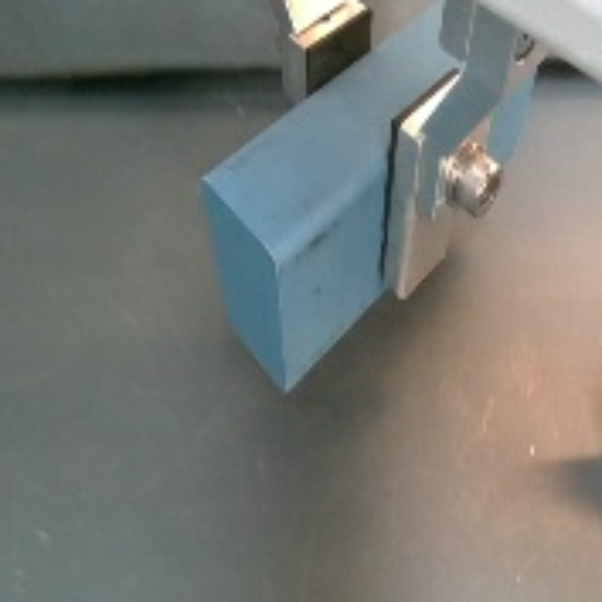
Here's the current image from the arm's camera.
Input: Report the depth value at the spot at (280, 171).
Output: 12.2 centimetres
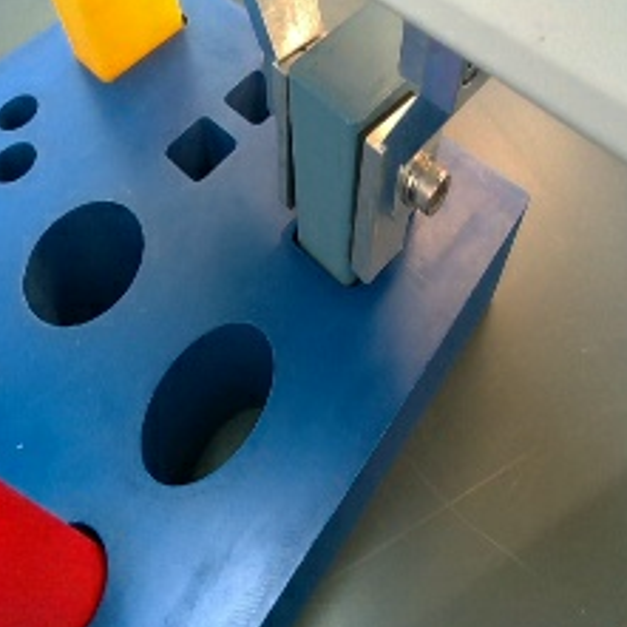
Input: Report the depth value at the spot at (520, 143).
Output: 24.6 centimetres
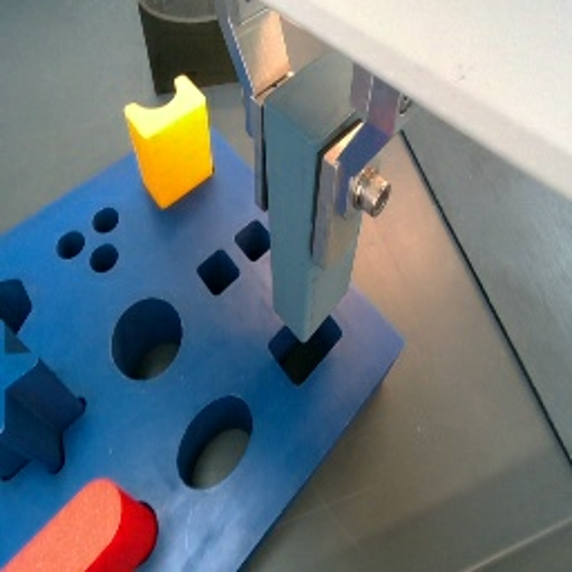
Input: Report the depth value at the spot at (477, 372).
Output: 27.5 centimetres
